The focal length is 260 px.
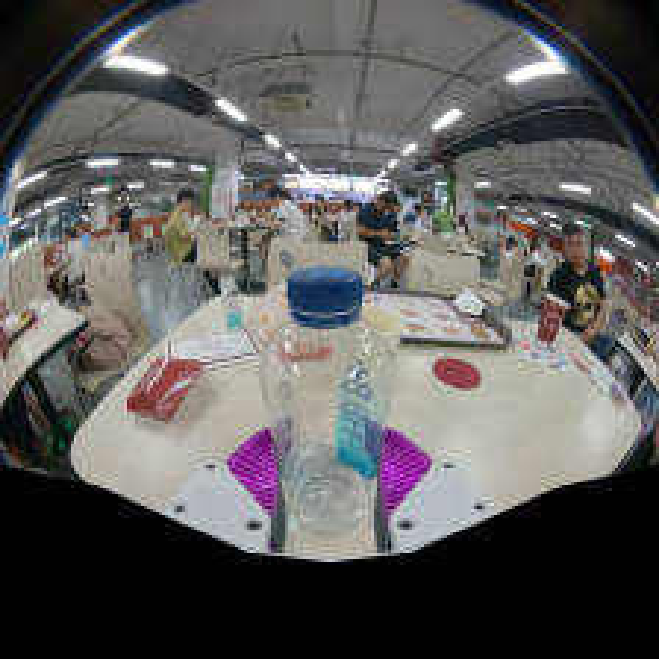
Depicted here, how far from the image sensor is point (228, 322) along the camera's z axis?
0.475m

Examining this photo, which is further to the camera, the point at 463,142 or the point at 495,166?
the point at 495,166

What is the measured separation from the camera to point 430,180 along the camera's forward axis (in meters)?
6.696

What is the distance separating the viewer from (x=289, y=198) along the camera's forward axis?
97.94 inches

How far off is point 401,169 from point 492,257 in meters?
3.830

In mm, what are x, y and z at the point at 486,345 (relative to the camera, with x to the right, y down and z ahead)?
(330, 37, 473)

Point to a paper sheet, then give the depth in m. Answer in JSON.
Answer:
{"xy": [225, 348], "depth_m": 0.416}

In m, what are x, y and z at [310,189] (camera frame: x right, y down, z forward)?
(-0.606, -4.038, 6.729)

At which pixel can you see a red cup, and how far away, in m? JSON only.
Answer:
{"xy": [548, 316], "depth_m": 0.499}

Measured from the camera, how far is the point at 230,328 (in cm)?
47.9

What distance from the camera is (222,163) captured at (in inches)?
217.09

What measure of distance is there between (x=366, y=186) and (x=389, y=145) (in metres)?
1.546

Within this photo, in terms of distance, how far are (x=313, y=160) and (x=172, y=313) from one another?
256.81 inches

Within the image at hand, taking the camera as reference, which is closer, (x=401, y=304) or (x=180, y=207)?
(x=401, y=304)

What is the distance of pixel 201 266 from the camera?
2.084 metres

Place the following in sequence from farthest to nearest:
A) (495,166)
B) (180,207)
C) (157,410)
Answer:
(495,166)
(180,207)
(157,410)

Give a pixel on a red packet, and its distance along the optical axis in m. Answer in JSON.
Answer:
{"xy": [166, 383], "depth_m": 0.266}

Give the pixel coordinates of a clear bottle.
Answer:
[325, 398]

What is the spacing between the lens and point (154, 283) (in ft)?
10.725

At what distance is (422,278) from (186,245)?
7.962 ft

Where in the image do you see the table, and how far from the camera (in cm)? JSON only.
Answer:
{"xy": [486, 436], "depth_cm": 26.7}

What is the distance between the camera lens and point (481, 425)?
287 mm
